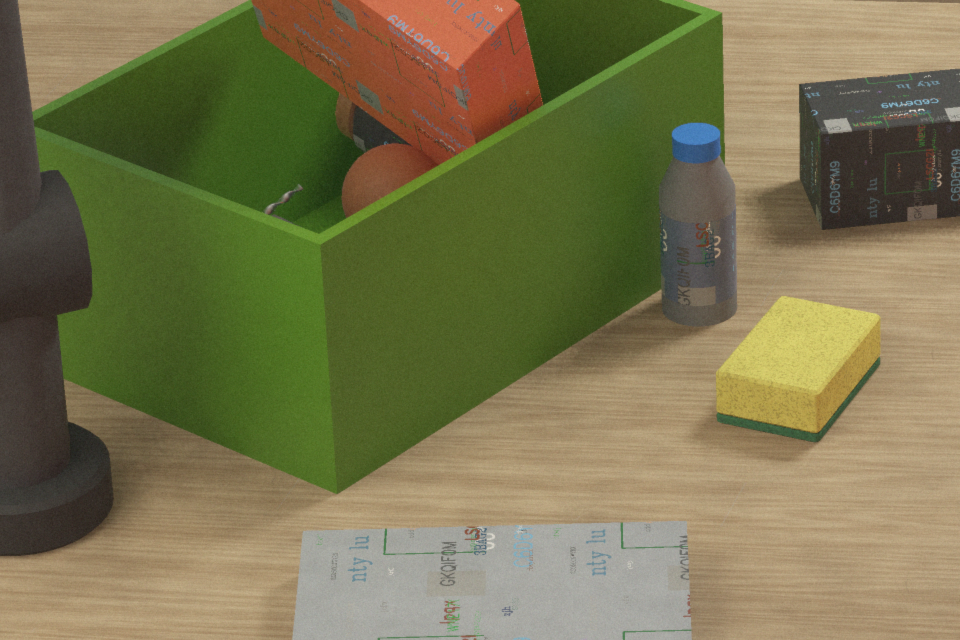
How far is it from the bottle at column 697, row 230 over to the sponge at column 798, row 369?
a) 0.4 ft
b) 0.7 ft
Answer:
a) 0.4 ft
depth from camera for the sponge at column 798, row 369
a) 18.2 ft
b) 8.9 ft
Answer:
b) 8.9 ft
Camera distance of the bottle at column 697, row 230?
a) 37.9 ft
b) 18.6 ft
c) 77.1 ft
d) 9.2 ft
Answer:
d) 9.2 ft
what is distance of the spot at pixel column 313, row 525 to the camera
a) 4.7 ft
b) 8.7 ft
c) 2.6 ft
d) 15.8 ft
Answer:
b) 8.7 ft
